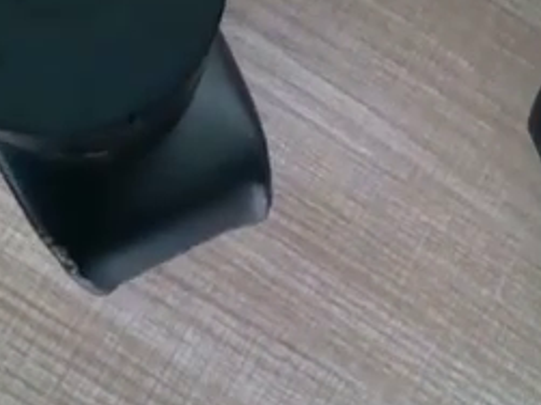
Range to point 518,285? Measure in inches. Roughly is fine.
8

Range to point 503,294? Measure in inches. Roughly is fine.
8

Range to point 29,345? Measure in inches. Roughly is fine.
7

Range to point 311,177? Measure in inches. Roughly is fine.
8

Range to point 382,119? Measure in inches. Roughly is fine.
8

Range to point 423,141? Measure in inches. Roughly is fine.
8

